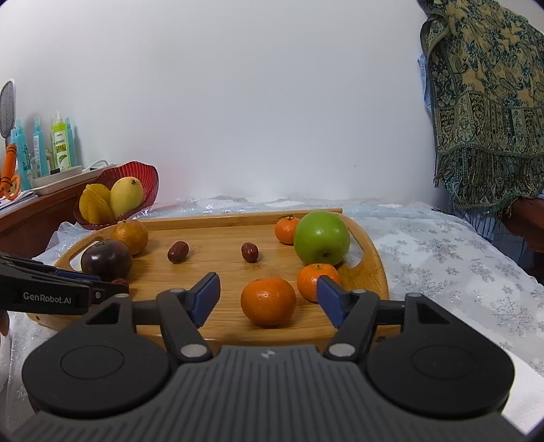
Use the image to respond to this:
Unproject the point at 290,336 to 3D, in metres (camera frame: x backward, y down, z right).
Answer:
(-0.149, 0.076, 0.013)

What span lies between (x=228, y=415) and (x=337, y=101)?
2.119 feet

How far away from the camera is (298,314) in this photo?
0.194 meters

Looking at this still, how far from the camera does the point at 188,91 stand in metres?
0.599

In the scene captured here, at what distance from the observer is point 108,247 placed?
22.9cm

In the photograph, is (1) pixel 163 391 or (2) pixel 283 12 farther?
(2) pixel 283 12

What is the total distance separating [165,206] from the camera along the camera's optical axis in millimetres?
600

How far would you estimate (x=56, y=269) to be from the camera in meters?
0.159

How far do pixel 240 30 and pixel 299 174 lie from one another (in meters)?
0.422

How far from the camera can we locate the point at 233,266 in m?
0.273

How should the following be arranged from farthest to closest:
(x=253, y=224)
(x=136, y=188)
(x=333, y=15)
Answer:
1. (x=333, y=15)
2. (x=136, y=188)
3. (x=253, y=224)

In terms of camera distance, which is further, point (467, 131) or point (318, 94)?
point (318, 94)

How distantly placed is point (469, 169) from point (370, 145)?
0.262 meters

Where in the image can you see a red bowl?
(136, 173)

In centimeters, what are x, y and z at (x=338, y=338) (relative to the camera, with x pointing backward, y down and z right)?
(-6.3, 3.4, 1.9)

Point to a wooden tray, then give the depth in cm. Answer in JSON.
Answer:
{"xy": [221, 235], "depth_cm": 35.5}

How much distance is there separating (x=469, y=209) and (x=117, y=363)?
25.06 inches

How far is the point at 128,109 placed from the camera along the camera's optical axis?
630 millimetres

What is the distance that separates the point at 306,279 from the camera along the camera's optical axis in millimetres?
201
